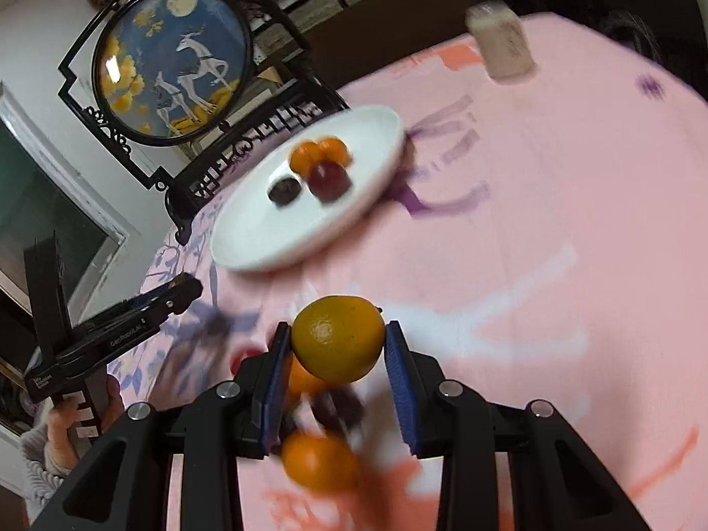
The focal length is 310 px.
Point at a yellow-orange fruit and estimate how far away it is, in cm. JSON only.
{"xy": [339, 337], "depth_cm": 10.5}
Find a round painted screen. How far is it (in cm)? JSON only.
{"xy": [173, 68], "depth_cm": 40.3}
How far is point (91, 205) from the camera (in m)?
1.08
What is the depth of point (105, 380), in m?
0.18
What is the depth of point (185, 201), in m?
0.56
